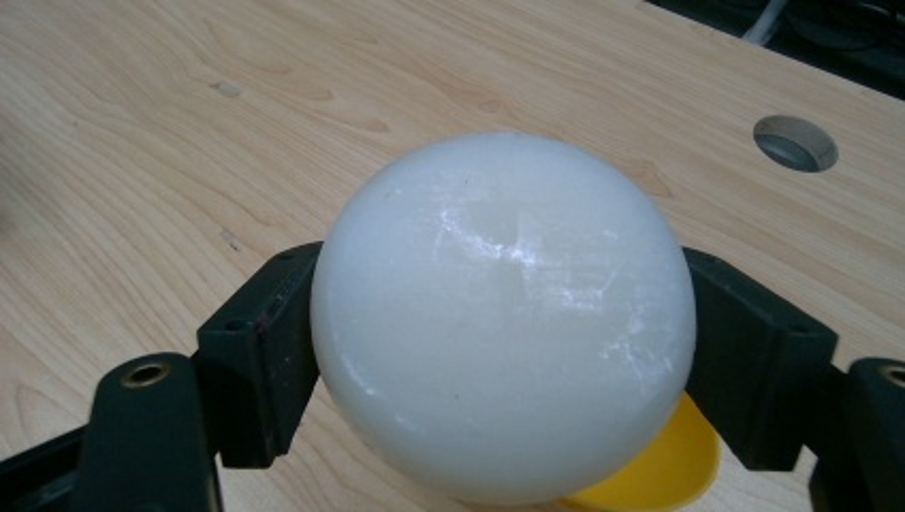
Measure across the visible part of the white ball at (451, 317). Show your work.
True span: about 6.3 cm
Edges: (312, 317), (694, 317)
Span in the image = 694 - 312 = 382 px
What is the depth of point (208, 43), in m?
0.337
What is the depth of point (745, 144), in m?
0.289
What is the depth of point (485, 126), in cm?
29.5
